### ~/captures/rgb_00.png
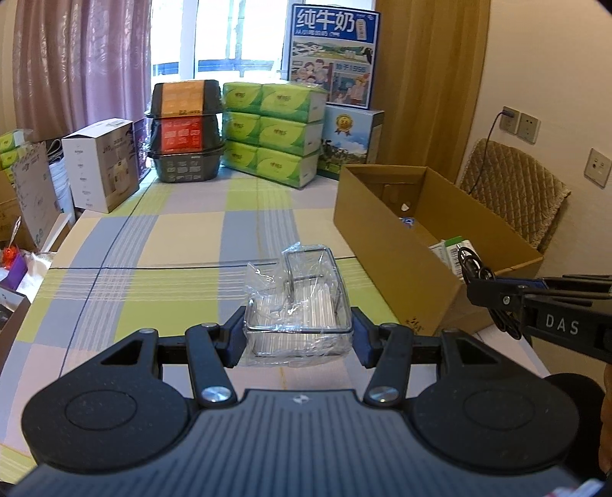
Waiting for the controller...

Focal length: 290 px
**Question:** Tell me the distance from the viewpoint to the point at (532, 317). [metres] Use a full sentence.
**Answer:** In this image, the depth of the point at (532, 317) is roughly 0.135 m.

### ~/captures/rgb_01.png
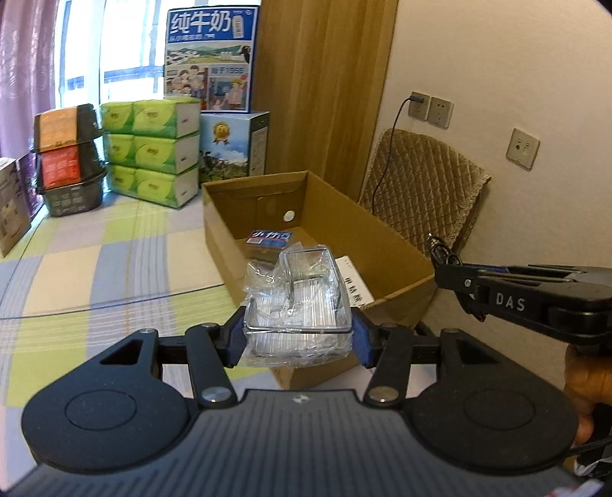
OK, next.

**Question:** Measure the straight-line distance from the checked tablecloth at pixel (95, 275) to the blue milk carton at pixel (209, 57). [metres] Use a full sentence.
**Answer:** The vector from the checked tablecloth at pixel (95, 275) to the blue milk carton at pixel (209, 57) has a length of 0.531 m.

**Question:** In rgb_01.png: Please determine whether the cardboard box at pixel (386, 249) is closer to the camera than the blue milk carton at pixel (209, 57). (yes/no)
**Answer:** yes

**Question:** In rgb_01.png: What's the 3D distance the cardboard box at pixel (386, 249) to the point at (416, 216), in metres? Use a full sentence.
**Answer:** Taking depth into account, the cardboard box at pixel (386, 249) and the point at (416, 216) are 0.485 m apart.

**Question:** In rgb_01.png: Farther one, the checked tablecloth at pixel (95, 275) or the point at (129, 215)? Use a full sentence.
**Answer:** In terms of distance to the camera, between the checked tablecloth at pixel (95, 275) and the point at (129, 215) the larger belongs to the point at (129, 215).

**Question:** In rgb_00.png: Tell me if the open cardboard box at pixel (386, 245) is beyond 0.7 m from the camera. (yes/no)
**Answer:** no

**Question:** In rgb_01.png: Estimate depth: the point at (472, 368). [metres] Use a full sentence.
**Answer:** The estimated depth of the point at (472, 368) from the camera is 0.063 m.

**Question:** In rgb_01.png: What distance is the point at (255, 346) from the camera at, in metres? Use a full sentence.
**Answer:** From the lens, the point at (255, 346) is about 0.128 m away.

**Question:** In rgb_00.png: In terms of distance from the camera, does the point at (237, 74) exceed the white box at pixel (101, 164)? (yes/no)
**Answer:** yes

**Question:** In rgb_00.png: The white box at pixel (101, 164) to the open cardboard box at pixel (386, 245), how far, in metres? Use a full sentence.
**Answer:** The distance separating the white box at pixel (101, 164) and the open cardboard box at pixel (386, 245) is roughly 0.572 m.

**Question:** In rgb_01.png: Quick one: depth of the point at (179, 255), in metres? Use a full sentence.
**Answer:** The point at (179, 255) appears at a camera distance of 0.492 m.

